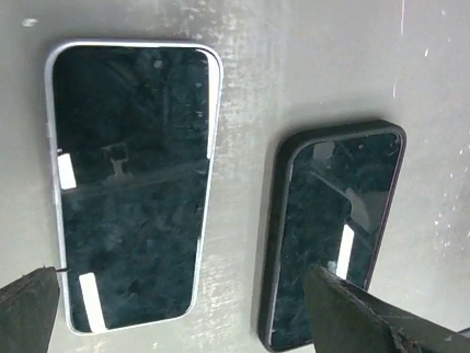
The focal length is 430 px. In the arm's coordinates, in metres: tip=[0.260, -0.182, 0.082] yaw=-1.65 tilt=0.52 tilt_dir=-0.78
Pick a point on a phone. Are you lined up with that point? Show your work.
Phone: pixel (133, 106)
Where the gripper would land: (135, 209)
Offset right in the picture ≈ 0.000 m
Offset up in the picture ≈ 0.048 m
Picture right, in the arm's axes = (cos(yaw), sin(yaw)) = (cos(-1.65), sin(-1.65)) = (-0.079, -0.997)
Picture up, in the arm's axes = (-sin(yaw), cos(yaw)) = (0.997, -0.079)
Move = offset right · picture right + offset up · picture up = 0.000 · (-0.079, -0.997) + 0.048 · (0.997, -0.079) = (0.048, -0.004) m
Goal = tip + move = (0.260, -0.182) + (0.048, -0.004) = (0.308, -0.186) m
Length of the move = √(0.048² + (-0.004)²) = 0.048 m
Lined up (within 0.02 m)? 0.048 ≥ 0.02, so no
